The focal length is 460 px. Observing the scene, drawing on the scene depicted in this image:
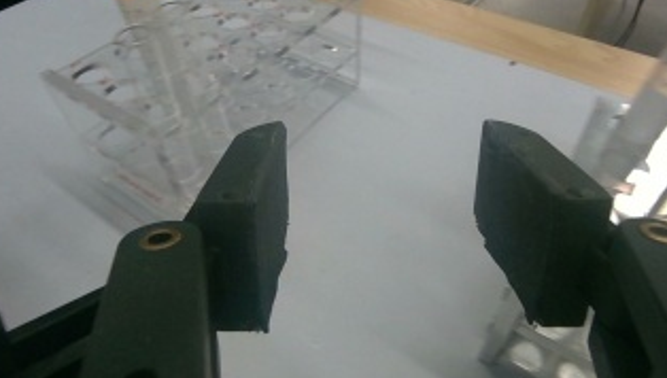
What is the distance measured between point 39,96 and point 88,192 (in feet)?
0.361

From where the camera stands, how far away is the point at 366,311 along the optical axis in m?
0.212

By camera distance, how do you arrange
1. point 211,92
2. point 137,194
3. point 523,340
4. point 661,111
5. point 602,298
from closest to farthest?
1. point 602,298
2. point 661,111
3. point 523,340
4. point 211,92
5. point 137,194

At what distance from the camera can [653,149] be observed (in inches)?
6.70

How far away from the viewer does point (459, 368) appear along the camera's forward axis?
194mm

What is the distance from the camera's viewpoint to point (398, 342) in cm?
20.2

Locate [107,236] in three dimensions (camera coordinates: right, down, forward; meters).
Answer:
(-0.117, 0.024, 0.243)

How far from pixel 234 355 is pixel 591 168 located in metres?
0.162

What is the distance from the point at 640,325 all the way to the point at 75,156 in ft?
0.982

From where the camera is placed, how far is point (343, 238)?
0.238 m

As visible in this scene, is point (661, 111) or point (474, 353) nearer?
point (661, 111)

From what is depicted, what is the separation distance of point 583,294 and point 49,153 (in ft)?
0.984

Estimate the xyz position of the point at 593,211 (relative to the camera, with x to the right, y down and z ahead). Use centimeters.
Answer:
(4.2, 0.4, 7.2)

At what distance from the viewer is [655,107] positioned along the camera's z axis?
16.1 cm

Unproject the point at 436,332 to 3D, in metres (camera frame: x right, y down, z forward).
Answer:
(0.046, 0.063, 0.205)

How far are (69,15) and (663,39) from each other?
6.100ft

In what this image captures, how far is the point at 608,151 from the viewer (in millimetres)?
172

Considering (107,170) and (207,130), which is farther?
(107,170)

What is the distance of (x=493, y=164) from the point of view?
94mm

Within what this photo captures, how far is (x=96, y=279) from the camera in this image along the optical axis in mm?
227

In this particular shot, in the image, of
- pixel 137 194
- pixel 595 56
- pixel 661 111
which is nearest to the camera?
pixel 661 111

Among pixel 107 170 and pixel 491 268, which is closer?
pixel 491 268

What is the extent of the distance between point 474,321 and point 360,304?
52mm
